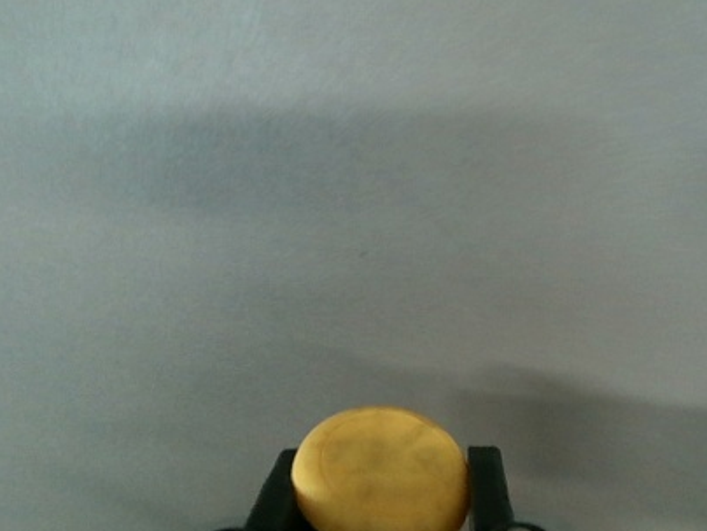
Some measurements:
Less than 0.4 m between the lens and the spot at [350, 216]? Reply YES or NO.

YES

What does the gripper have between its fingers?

A rounded yellow object

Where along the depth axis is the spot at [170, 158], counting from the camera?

0.217 m

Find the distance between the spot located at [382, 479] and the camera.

0.139 m

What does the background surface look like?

A plain, pale grey surface

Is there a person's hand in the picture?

No

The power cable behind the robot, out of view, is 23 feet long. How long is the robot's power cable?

23 feet

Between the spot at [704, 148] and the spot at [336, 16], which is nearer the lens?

the spot at [704, 148]

